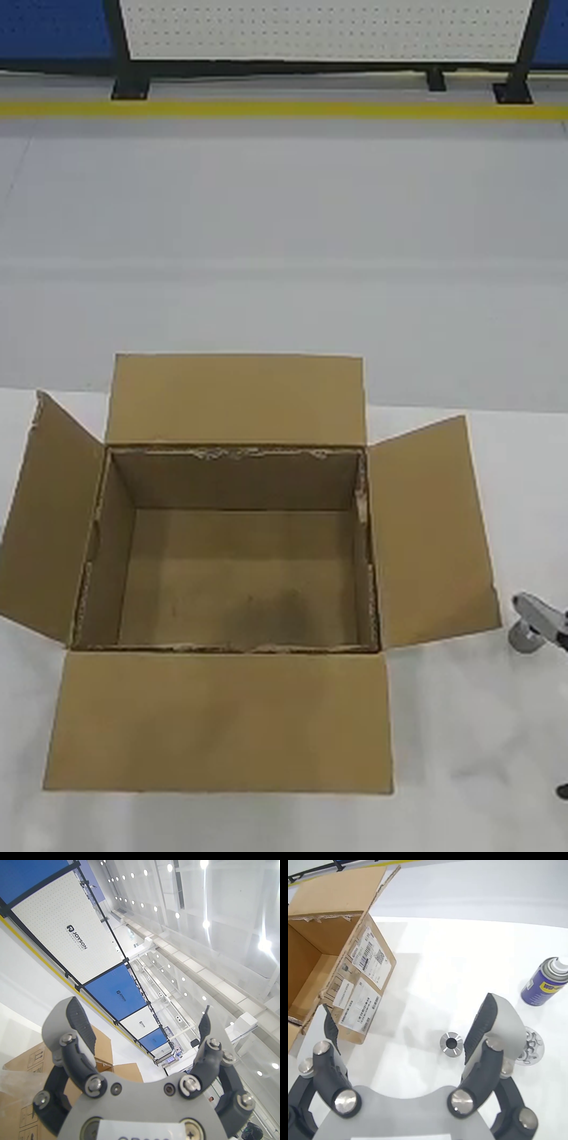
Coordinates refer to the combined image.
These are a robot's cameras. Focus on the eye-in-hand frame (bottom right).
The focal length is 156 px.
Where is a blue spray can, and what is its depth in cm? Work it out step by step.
Pixel: (548, 981)
Edges: (536, 969), (557, 991)
Span in the image = sqrt((557 - 536)^2 + (991 - 969)^2) = 30 px
Actual span: about 4.5 cm
Depth = focal length * actual span / span in the image = 156 * 4.5 / 30 = 23.4 cm
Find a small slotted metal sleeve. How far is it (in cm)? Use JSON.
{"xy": [451, 1044], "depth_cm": 28.4}
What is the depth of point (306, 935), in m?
0.458
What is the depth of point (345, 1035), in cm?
29.9
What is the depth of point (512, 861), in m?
1.415
